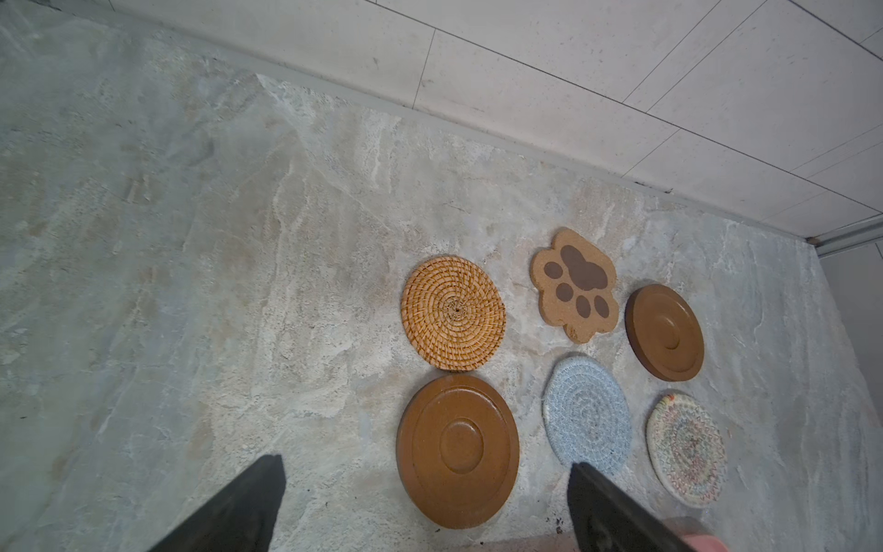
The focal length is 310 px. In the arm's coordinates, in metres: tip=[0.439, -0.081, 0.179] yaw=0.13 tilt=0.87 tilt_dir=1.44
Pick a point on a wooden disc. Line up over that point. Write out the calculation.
Wooden disc: pixel (458, 432)
Spot straight below the gripper: (361, 441)
Error right in the picture ≈ 0.080 m
Error up in the picture ≈ 0.005 m
Picture right, in the arm's axes = (cos(yaw), sin(yaw)) = (cos(0.13), sin(0.13)) = (0.992, 0.130)
Picture up, in the arm's axes = (-sin(yaw), cos(yaw)) = (-0.130, 0.992)
Move = error right · picture right + error up · picture up = 0.080 · (0.992, 0.130) + 0.005 · (-0.130, 0.992) = (0.079, 0.015) m
Target = tip + move = (0.439, -0.081) + (0.079, 0.015) = (0.518, -0.066) m
Length of the move = √(0.079² + 0.015²) = 0.080 m
Lined up already (within 0.02 m)? 0.080 ≥ 0.02, so no
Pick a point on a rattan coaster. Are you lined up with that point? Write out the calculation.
Rattan coaster: pixel (452, 303)
Spot straight below the gripper: (361, 441)
Error right in the picture ≈ 0.079 m
Error up in the picture ≈ 0.112 m
Picture right, in the arm's axes = (cos(yaw), sin(yaw)) = (cos(0.13), sin(0.13)) = (0.992, 0.130)
Picture up, in the arm's axes = (-sin(yaw), cos(yaw)) = (-0.130, 0.992)
Move = error right · picture right + error up · picture up = 0.079 · (0.992, 0.130) + 0.112 · (-0.130, 0.992) = (0.064, 0.121) m
Target = tip + move = (0.439, -0.081) + (0.064, 0.121) = (0.503, 0.040) m
Length of the move = √(0.064² + 0.121²) = 0.137 m
Lined up (within 0.02 m)? 0.137 ≥ 0.02, so no
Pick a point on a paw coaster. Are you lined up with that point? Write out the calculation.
Paw coaster: pixel (571, 271)
Spot straight below the gripper: (361, 441)
Error right in the picture ≈ 0.230 m
Error up in the picture ≈ 0.163 m
Picture right, in the arm's axes = (cos(yaw), sin(yaw)) = (cos(0.13), sin(0.13)) = (0.992, 0.130)
Picture up, in the arm's axes = (-sin(yaw), cos(yaw)) = (-0.130, 0.992)
Move = error right · picture right + error up · picture up = 0.230 · (0.992, 0.130) + 0.163 · (-0.130, 0.992) = (0.207, 0.192) m
Target = tip + move = (0.439, -0.081) + (0.207, 0.192) = (0.646, 0.111) m
Length of the move = √(0.207² + 0.192²) = 0.282 m
Lined up (within 0.02 m)? 0.282 ≥ 0.02, so no
